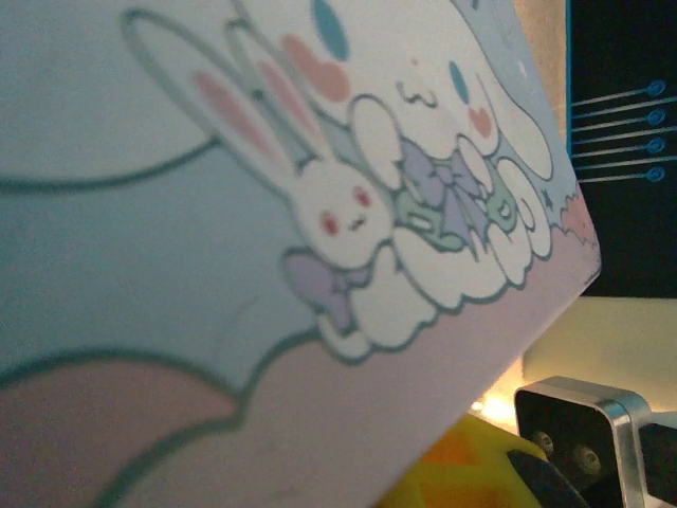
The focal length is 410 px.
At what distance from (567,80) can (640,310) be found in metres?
0.370

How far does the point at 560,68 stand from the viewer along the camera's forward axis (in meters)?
0.510

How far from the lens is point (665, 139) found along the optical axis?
523 millimetres

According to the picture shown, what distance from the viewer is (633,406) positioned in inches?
5.55

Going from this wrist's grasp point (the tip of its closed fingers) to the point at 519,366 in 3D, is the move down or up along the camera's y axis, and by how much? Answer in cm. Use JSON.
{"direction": "down", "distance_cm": 7.4}

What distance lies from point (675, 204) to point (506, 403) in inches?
14.72

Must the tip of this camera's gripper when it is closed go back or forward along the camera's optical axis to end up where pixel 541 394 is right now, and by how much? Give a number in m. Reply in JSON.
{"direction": "forward", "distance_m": 0.069}

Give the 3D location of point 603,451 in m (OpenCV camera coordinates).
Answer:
(0.091, 0.068, 0.141)

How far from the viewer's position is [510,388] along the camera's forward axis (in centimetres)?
37.0

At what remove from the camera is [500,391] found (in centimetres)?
35.3

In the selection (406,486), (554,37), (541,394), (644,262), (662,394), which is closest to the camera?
(406,486)

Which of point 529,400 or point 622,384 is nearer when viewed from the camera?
point 529,400

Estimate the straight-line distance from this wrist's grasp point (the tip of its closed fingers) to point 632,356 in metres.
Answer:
0.370

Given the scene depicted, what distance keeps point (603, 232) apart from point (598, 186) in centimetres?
6.4

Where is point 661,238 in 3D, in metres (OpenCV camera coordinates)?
(0.418, -0.019, 0.527)

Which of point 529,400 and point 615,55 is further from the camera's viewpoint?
point 615,55

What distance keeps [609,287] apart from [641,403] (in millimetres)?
500

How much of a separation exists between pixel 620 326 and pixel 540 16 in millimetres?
334

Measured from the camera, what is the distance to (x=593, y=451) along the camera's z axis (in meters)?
0.144

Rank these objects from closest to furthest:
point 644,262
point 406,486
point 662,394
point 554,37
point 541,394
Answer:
point 406,486
point 541,394
point 662,394
point 554,37
point 644,262

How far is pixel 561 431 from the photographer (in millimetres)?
154

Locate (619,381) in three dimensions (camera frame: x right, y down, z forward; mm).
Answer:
(242, 110, 350)

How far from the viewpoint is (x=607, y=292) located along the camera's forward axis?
0.566 meters

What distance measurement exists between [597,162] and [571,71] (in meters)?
0.141

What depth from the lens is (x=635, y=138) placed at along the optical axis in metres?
0.545

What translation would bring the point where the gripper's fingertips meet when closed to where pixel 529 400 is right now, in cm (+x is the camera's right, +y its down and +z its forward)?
(7.7, 2.6, 7.4)

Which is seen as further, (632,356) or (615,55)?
(615,55)
